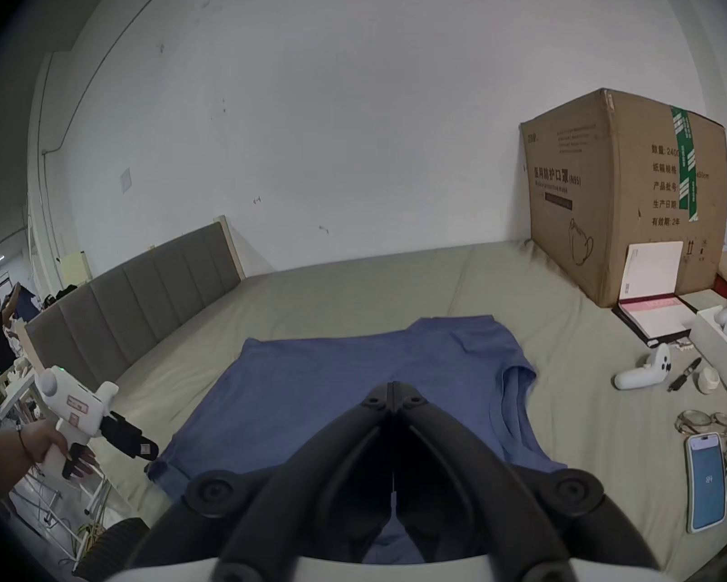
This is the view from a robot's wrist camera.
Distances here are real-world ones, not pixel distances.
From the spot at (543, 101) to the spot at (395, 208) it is 32.0 inches.
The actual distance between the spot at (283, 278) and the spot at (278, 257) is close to 7.9 inches.
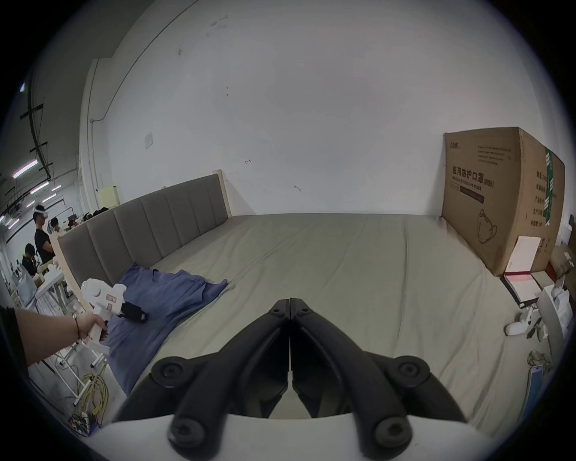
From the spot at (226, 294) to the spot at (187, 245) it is 23.4 inches.
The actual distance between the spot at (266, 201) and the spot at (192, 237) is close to 22.1 inches.
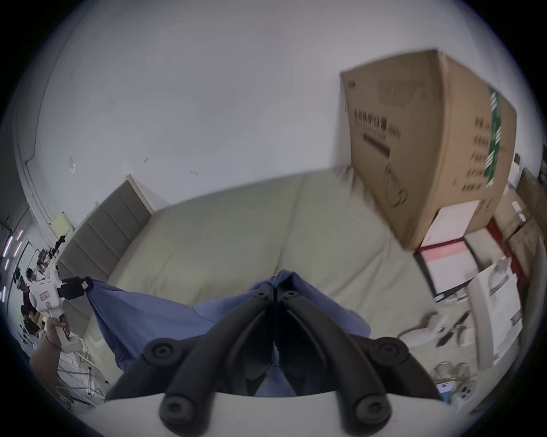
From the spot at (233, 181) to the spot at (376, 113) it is 32.2 inches.
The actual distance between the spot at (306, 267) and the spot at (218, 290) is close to 10.5 inches.
